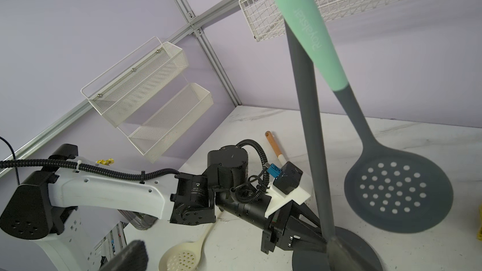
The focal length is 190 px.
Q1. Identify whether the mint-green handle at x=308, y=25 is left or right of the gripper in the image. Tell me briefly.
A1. From the hand's current position, the mint-green handle at x=308, y=25 is to the right.

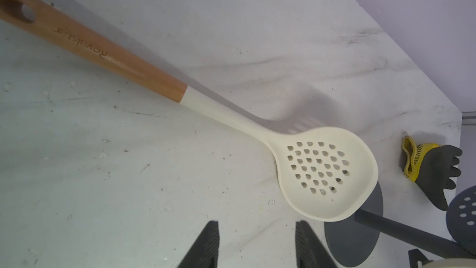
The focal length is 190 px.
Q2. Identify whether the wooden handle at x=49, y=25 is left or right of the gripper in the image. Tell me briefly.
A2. From the hand's current position, the wooden handle at x=49, y=25 is to the left.

